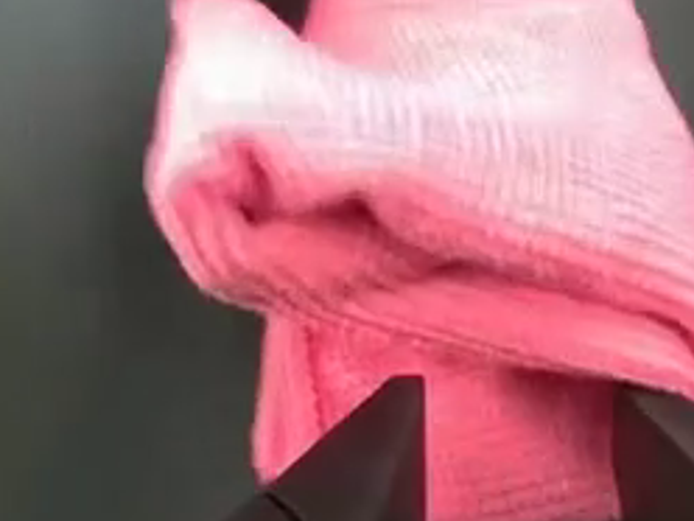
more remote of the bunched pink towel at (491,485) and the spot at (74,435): spot at (74,435)
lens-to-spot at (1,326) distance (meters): 0.171
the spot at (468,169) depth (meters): 0.116
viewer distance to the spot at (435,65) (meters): 0.131
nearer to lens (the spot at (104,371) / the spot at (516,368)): spot at (516,368)
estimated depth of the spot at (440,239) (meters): 0.112
